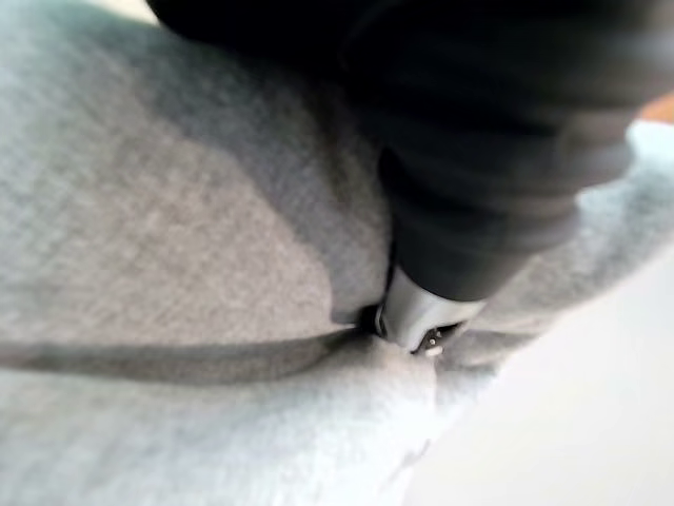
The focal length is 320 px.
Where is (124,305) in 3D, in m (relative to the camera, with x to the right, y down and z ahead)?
(-0.043, 0.008, 0.062)

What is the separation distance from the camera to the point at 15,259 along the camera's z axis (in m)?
0.052

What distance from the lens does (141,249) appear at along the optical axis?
6.0 cm

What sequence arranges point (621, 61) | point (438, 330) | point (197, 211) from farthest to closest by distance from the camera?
point (438, 330) → point (197, 211) → point (621, 61)

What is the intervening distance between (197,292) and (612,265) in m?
0.093

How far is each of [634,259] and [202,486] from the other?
102mm

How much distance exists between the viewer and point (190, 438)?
64 millimetres

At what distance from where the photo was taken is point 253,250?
68 mm

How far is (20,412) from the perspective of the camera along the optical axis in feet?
0.182

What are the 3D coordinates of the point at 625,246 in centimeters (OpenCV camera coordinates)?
(6.3, -0.3, 7.2)

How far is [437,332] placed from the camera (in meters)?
0.083

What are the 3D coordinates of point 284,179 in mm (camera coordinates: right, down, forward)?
(-13, -17, 66)

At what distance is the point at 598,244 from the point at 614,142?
31 mm

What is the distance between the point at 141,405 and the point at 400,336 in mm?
61

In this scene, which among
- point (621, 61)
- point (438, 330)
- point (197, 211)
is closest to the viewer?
point (621, 61)

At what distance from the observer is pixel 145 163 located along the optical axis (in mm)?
57

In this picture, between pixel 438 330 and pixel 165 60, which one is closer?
pixel 165 60

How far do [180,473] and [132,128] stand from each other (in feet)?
0.210

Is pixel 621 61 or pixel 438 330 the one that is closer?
pixel 621 61

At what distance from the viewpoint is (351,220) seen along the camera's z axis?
70 mm

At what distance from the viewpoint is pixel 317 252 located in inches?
2.77

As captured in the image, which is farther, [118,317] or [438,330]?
[438,330]
